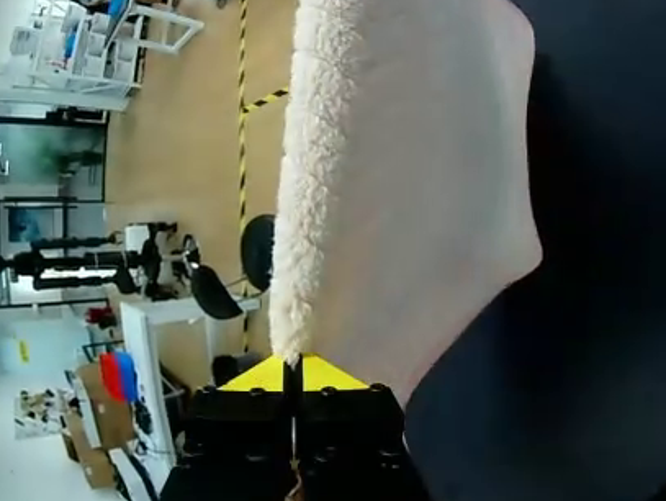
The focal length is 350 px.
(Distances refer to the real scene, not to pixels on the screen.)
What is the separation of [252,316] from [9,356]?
3906 millimetres

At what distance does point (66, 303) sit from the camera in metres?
3.58

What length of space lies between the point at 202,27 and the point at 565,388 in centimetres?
298.1

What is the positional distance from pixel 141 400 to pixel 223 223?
119.2cm

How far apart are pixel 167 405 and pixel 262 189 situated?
1960 millimetres

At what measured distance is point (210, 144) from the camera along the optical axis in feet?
7.11

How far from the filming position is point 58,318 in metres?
3.49

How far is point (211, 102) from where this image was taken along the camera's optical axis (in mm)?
2129

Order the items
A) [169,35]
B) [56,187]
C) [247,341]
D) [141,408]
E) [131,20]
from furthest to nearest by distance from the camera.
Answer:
[56,187] → [131,20] → [169,35] → [247,341] → [141,408]

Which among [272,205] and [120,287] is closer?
[272,205]

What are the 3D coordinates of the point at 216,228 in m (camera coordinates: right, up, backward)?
(-0.757, 0.139, -2.176)

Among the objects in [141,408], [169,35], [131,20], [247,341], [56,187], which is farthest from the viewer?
[56,187]

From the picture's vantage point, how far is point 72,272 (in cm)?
208.4

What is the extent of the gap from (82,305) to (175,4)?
3.92 metres

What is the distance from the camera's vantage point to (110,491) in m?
1.76

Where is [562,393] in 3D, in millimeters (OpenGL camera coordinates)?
(299, -188, -347)

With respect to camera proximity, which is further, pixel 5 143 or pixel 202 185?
pixel 5 143

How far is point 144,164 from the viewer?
295.9 centimetres

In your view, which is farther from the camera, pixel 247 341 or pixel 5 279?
pixel 5 279

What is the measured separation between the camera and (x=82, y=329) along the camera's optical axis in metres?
3.71

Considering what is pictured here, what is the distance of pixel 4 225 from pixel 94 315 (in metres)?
1.75

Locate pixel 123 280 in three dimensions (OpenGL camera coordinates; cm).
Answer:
(-146.8, -24.4, -213.2)

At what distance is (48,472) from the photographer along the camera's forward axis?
167.8 cm
